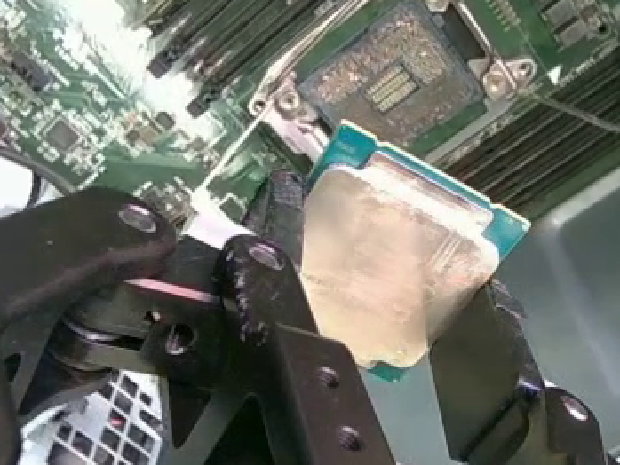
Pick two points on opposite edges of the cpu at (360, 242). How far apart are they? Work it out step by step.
True size: about 4.0 cm
Endpoints: (304, 209), (464, 305)
Size in the image = sqrt((464 - 304)^2 + (305 - 209)^2) = 187 px
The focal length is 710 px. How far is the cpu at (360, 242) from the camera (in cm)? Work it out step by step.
Distance = focal length * true size / size in the image = 710 * 4.0 / 187 = 15.2 cm
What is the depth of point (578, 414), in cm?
11.8
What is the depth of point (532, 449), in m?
0.111
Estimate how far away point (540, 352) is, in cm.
26.8
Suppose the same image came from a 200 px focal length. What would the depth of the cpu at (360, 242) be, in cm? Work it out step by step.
Distance = focal length * true size / size in the image = 200 * 4.0 / 187 = 4.3 cm
